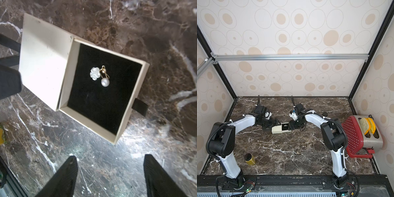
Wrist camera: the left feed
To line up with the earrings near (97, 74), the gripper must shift left.
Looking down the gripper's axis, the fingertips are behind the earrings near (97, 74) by 51 millimeters.
